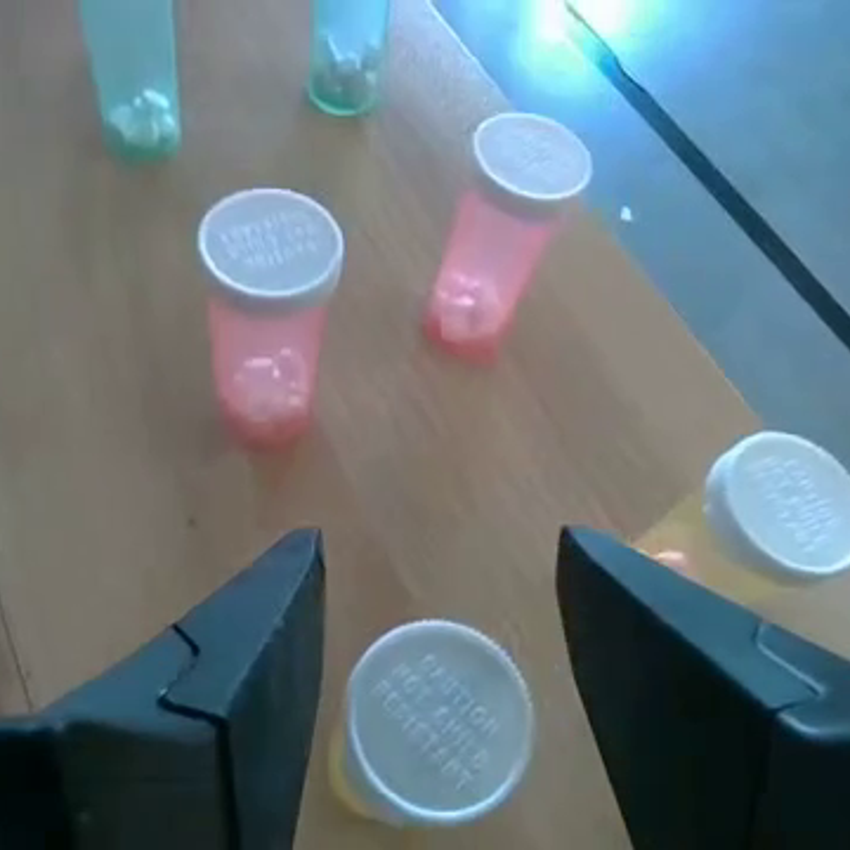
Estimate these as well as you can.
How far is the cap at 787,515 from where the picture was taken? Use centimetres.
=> ~12.9 centimetres
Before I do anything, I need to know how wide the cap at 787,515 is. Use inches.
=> ~1.0 inches
